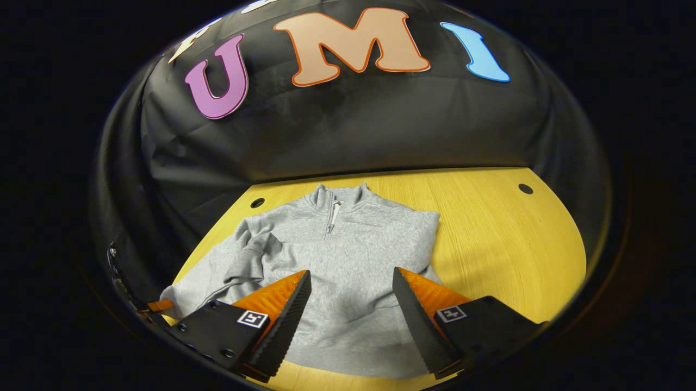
Query: The spot at pixel 380,139: more than 90 cm from the lens or not?
(a) Yes
(b) No
Result: b
Query: Taking 20 cm as the threshold, is the spot at pixel 436,209 beyond it from the camera?
(a) No
(b) Yes
Result: b
Query: what depth is the spot at pixel 294,277 at
(a) 13.0 cm
(b) 28.4 cm
Result: a
Query: Estimate, in the real 3D scene, the distance from the spot at pixel 227,245 to the spot at pixel 255,265.
(a) 17.8 cm
(b) 31.5 cm
(c) 55.6 cm
Result: a
Query: I'd like the distance from the camera to the spot at pixel 251,267.
(a) 42.4 cm
(b) 25.0 cm
Result: b
Query: The spot at pixel 227,245 nearer to the lens than the spot at pixel 255,265?
(a) Yes
(b) No
Result: b
